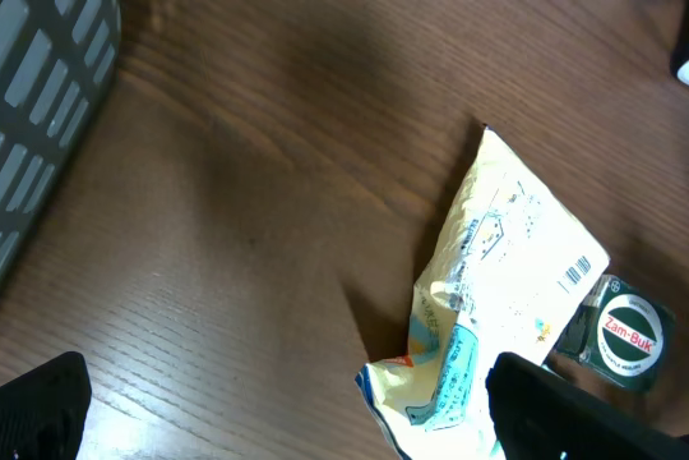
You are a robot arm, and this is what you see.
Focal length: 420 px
Moving straight along its axis, the tool tip reaches the level of the small barcode near <578, 270> after 15.6 cm.
The lateral correction needed for the yellow-white pouch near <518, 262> is to the right.
The side of the gripper that the small barcode near <578, 270> is on is the right.
In the pointing direction, the distance still to close between the jaws and the yellow-white pouch is 14.4 cm.
